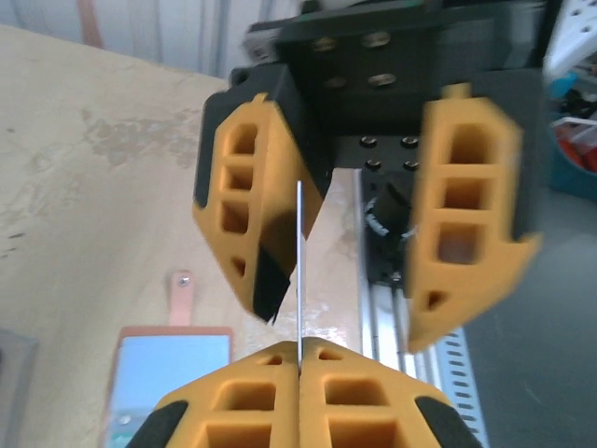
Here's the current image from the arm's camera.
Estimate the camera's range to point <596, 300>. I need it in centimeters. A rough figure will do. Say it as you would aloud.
Fifty-two centimetres.
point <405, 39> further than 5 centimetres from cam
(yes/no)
Yes.
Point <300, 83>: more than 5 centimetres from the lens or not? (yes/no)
Yes.
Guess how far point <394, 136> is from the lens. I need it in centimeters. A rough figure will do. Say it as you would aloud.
Fourteen centimetres.
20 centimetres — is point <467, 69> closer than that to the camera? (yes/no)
Yes.
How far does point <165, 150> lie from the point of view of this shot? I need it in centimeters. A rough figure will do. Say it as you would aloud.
Forty-nine centimetres.
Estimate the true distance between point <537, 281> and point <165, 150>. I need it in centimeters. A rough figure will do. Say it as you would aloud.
Fifty-five centimetres.
